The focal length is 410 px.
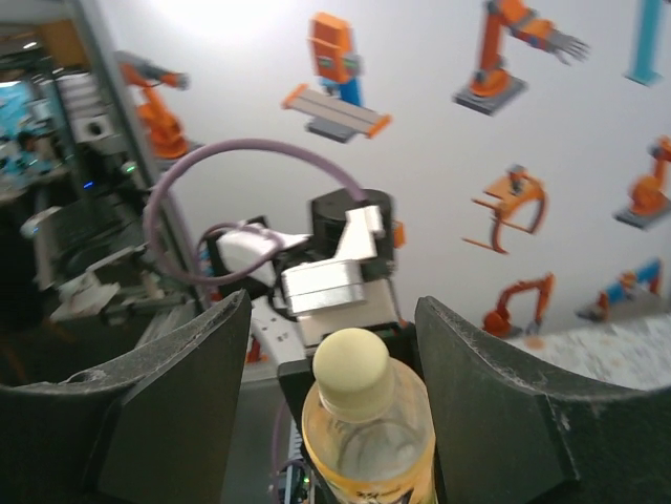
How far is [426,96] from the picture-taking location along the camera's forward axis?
0.71 meters

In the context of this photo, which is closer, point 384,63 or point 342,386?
point 342,386

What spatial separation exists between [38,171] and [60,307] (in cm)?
250.7

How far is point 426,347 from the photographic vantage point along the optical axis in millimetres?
133

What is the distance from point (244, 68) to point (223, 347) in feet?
2.22

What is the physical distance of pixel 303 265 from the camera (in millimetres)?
224

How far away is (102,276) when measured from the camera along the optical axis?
53.15 inches

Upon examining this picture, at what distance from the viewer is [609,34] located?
0.67 metres

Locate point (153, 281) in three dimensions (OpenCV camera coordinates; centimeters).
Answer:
(-59.1, 10.1, 132.0)

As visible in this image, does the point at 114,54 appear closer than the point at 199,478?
No

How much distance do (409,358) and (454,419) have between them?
0.475 ft

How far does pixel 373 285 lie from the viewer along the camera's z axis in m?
0.23

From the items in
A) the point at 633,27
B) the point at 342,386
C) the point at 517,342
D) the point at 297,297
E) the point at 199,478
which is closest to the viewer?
the point at 199,478

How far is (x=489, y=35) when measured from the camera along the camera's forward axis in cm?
67.3

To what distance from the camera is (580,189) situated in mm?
796

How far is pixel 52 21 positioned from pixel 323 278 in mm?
707

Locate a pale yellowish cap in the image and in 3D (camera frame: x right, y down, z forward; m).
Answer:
[351, 362], at (0.005, 0.041, 0.151)

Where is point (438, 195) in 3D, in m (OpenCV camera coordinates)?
(0.196, -0.106, 0.798)
